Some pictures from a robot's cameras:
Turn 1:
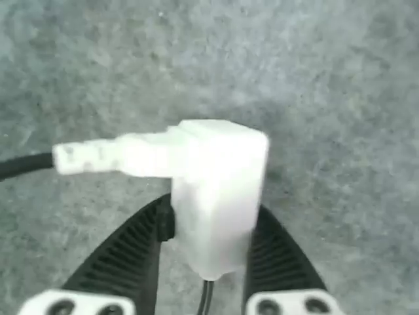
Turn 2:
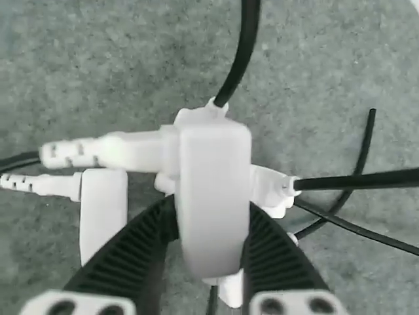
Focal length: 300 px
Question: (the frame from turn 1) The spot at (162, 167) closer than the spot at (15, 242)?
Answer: Yes.

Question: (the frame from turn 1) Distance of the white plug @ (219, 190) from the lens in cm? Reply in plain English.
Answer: From where the picture was taken, the white plug @ (219, 190) is about 9.9 cm away.

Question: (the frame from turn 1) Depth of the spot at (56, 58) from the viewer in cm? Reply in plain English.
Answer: Relative to the camera, the spot at (56, 58) sits at a depth of 12.9 cm.

